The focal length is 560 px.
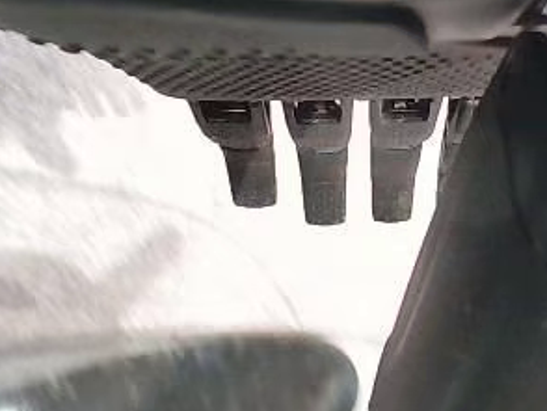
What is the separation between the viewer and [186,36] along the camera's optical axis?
6.8 centimetres

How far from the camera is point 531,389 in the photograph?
5.6 cm

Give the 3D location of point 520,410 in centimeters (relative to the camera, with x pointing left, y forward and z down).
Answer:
(-2.7, 5.7, 2.3)

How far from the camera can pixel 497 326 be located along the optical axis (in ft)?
0.18

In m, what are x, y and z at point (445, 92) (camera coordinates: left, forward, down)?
(-0.029, 0.093, -0.019)

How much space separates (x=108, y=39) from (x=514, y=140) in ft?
0.16

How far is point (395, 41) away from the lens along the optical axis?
0.06 meters

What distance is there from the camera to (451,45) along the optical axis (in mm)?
66

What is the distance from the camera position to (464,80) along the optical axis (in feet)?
0.28

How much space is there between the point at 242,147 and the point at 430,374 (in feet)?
0.31

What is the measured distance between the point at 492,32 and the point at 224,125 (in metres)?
0.08

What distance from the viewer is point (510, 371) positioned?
56mm

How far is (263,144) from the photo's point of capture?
0.15 meters

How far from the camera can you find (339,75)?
8.3cm

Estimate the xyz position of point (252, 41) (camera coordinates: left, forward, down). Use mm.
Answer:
(2, 68, -19)
